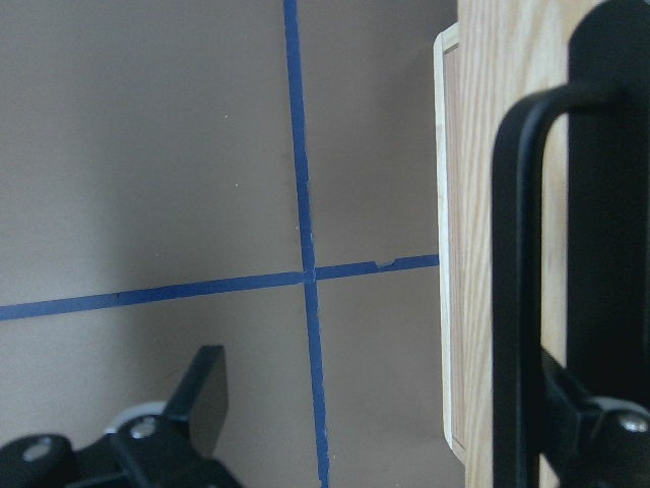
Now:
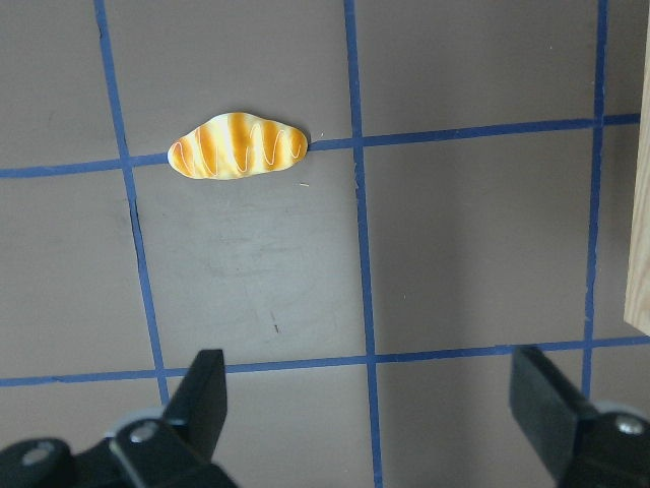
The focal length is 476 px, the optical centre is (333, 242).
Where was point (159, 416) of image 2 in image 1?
on the gripper
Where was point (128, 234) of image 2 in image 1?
out of view
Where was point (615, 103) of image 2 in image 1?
[328, 250]
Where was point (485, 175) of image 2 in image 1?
[166, 352]
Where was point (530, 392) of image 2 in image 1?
on the gripper
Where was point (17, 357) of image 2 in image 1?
out of view
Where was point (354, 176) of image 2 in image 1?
out of view
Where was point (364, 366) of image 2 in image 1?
out of view
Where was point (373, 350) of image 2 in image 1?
out of view
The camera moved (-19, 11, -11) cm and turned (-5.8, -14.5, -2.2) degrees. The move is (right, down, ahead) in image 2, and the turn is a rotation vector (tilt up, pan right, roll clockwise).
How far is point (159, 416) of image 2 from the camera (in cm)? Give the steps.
Match in image 1: it moves with the camera, so can't triangulate
Depth by eye ≈ 11.0 cm
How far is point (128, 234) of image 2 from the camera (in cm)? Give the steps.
Match in image 1: out of view, so can't triangulate
Depth by eye ≈ 51.1 cm
